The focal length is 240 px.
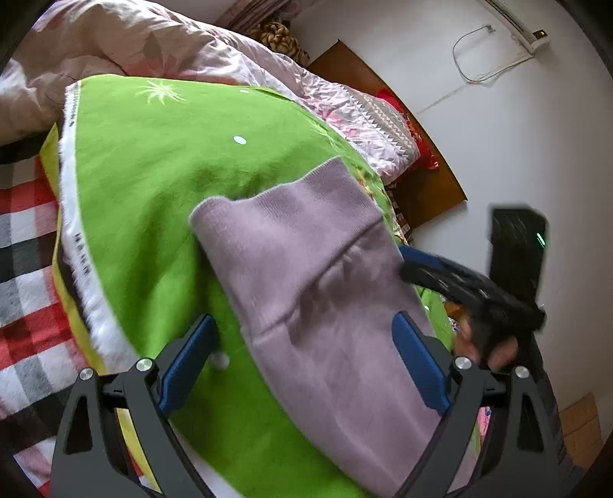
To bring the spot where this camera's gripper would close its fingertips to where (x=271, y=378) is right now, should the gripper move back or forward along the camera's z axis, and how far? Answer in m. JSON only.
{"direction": "back", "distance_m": 0.032}

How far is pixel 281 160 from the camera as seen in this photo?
172 millimetres

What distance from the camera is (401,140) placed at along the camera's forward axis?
104.6 cm

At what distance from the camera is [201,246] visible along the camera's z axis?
0.108m

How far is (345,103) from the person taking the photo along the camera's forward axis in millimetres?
1046

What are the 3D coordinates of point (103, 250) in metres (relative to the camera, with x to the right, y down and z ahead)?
(-0.093, -0.001, 0.080)

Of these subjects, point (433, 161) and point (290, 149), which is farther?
point (433, 161)

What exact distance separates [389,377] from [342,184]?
0.137 meters

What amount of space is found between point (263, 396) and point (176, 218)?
10.0 cm

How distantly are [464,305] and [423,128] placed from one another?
1561mm

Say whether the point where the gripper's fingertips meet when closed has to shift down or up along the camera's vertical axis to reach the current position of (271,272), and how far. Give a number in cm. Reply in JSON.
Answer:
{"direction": "up", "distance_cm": 2.6}

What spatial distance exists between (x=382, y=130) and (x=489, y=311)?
116.6cm

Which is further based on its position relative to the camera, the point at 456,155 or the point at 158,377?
the point at 456,155

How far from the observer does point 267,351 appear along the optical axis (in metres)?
0.098

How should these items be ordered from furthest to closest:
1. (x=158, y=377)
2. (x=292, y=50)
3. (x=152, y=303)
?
(x=292, y=50) → (x=152, y=303) → (x=158, y=377)

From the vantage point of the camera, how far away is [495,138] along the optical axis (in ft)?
3.506

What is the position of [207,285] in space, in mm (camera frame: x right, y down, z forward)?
(-47, 16, 108)

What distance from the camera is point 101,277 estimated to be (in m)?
0.077

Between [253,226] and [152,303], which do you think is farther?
[253,226]

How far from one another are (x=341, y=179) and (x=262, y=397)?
14.5 centimetres

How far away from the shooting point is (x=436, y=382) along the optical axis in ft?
0.218

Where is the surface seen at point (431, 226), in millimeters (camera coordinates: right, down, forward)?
(862, -180, 1464)

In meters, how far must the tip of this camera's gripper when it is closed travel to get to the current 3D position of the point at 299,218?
0.055

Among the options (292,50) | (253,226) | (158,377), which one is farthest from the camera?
(292,50)

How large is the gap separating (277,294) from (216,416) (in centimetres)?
6.7

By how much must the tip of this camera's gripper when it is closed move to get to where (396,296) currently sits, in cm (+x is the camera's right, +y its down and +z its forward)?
(6.9, -0.2, 3.7)

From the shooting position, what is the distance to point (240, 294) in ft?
0.340
